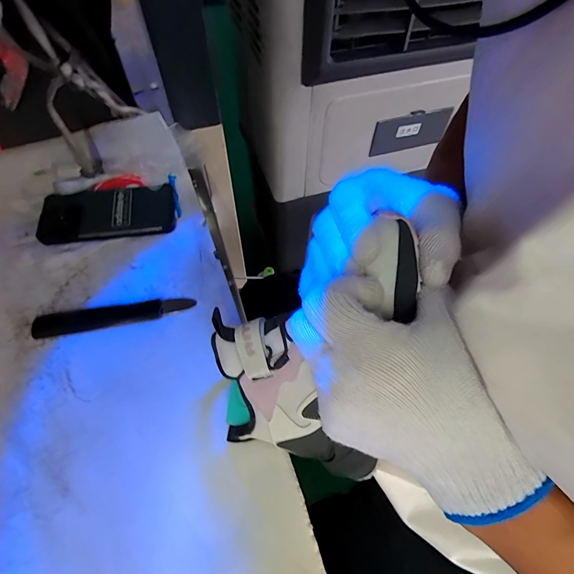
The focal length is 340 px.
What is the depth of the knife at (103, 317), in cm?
37.9
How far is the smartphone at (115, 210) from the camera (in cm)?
44.5
